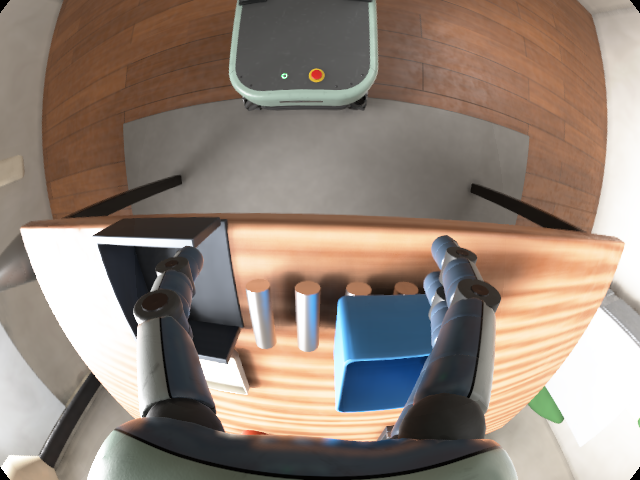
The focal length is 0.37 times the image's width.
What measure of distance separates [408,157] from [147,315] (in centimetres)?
104.8

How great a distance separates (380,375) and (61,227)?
1.821 ft

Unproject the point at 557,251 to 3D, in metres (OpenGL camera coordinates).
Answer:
(0.383, -0.019, -0.243)

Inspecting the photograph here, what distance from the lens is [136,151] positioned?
90.9cm

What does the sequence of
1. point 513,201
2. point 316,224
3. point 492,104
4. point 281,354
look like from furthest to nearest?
1. point 492,104
2. point 513,201
3. point 281,354
4. point 316,224

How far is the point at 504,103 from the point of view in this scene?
0.802 meters

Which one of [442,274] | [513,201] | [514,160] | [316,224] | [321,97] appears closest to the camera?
[442,274]

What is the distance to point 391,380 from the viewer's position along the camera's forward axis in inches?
8.44

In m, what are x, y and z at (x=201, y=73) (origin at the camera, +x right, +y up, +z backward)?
(-0.541, 0.760, -0.796)

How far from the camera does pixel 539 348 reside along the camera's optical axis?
0.342 m

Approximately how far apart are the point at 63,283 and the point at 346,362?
595 millimetres

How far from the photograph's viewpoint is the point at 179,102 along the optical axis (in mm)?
845

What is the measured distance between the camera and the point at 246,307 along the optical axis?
0.911 feet

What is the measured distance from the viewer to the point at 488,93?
794 mm

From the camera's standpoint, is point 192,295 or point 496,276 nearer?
point 192,295

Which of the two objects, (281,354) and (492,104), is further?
(492,104)

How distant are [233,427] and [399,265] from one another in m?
0.590

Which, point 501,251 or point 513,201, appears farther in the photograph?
point 513,201

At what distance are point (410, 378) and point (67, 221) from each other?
598 millimetres

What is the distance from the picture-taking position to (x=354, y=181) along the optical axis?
98.2cm

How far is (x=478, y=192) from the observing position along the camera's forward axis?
0.911 m

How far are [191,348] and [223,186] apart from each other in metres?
1.050

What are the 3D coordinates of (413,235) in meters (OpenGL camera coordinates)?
(0.099, 0.005, -0.238)
